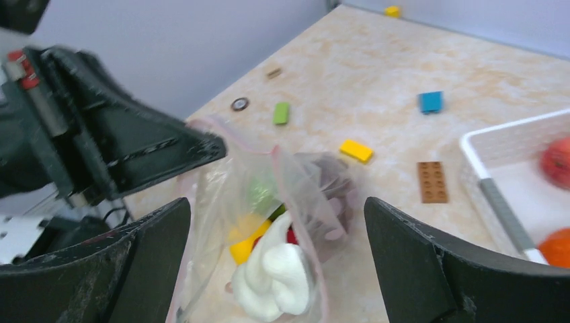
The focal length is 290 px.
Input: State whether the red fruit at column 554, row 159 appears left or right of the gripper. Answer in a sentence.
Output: In this image, the red fruit at column 554, row 159 sits on the gripper's right.
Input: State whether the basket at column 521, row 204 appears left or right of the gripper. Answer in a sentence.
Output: In this image, the basket at column 521, row 204 sits on the gripper's right.
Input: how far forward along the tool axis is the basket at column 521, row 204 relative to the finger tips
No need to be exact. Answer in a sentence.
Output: To be level with the basket at column 521, row 204, the gripper must still advance 11 cm.
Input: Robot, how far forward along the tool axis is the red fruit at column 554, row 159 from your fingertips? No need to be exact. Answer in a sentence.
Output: Along where the gripper points, the separation between its tips and the red fruit at column 554, row 159 is 14 cm.
